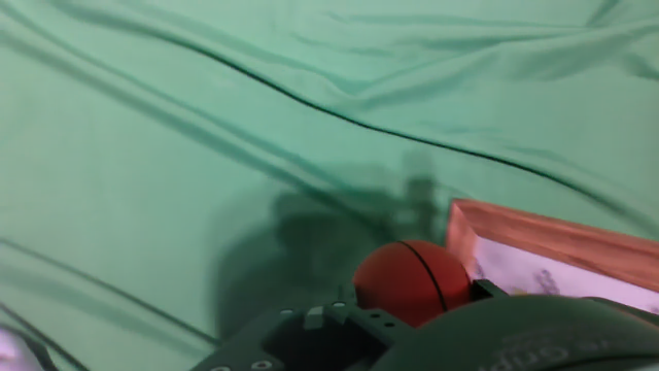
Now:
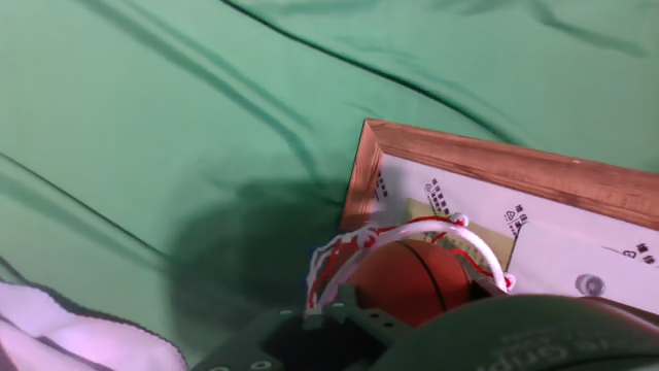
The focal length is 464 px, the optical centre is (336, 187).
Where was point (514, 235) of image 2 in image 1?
hidden
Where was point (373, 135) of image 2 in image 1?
[464, 218]
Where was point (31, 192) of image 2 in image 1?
[128, 313]
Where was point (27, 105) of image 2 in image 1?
[119, 229]
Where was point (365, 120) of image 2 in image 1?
[452, 200]
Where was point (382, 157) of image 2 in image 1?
[477, 240]
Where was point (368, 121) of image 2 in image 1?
[457, 202]
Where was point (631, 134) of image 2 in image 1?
out of view
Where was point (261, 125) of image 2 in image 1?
[346, 219]
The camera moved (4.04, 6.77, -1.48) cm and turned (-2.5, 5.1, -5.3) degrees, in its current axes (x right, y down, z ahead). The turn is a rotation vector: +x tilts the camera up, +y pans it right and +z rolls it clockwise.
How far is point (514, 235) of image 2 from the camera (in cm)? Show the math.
In image 1: hidden, so can't triangulate
Estimated depth: about 32.6 cm
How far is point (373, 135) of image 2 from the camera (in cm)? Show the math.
In image 1: (464, 218)
Lens distortion: small
Corrected for the turn = (464, 218) rotated by (2.5, -5.1, 5.3) degrees = (418, 207)
Shift in y = 207 - 135 = 72 px
Pixels from centre = 207 - 187 = 20 px
Depth = (focal length * move down - pixels from centre * move ahead) / shift = (464 * 6.77 - 20 * (-1.48)) / 72 = (3141.28 - (-29.6)) / 72 = 3170.88 / 72 = 44.0 cm
